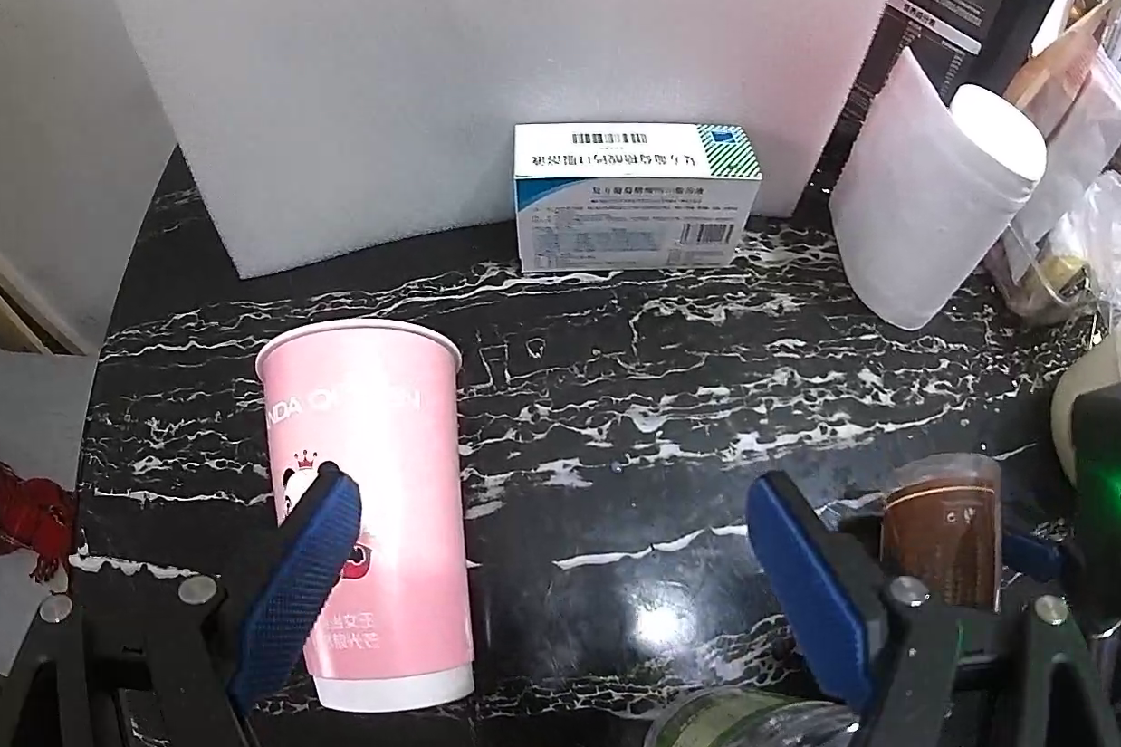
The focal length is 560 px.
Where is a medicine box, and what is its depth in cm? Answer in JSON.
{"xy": [633, 198], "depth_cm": 26.8}
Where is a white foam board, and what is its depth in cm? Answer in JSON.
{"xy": [512, 8], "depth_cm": 21.3}
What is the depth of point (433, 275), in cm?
31.6
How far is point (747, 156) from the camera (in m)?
0.265
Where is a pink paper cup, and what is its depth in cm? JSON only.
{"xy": [377, 506], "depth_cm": 17.2}
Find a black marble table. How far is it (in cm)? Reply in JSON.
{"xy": [637, 407], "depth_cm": 27.2}
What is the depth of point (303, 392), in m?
0.184
